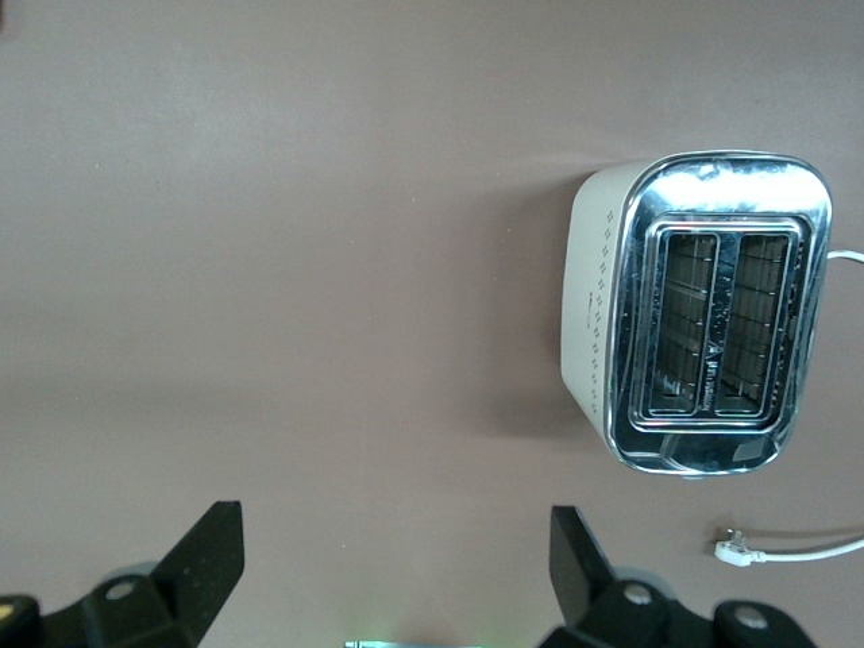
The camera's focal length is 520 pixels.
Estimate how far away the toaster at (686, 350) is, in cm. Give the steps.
Physical size ≈ 24.7 cm
Edge pixels: (674, 473), (707, 151)
Size in pixels = √((707 − 674)² + (473 − 151)²) = 324 px
Depth = focal length × physical size ÷ size in pixels = 520 × 24.7 ÷ 324 = 39.6 cm
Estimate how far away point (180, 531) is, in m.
0.628
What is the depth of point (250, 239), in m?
0.554
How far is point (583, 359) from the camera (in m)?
0.470
